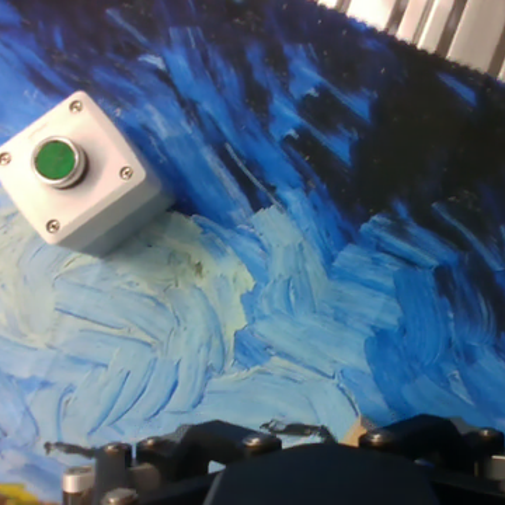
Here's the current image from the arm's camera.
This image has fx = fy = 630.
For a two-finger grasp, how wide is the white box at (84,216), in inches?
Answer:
It measures about 2.8 in.
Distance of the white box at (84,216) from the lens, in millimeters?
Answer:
Roughly 363 mm from the viewpoint.
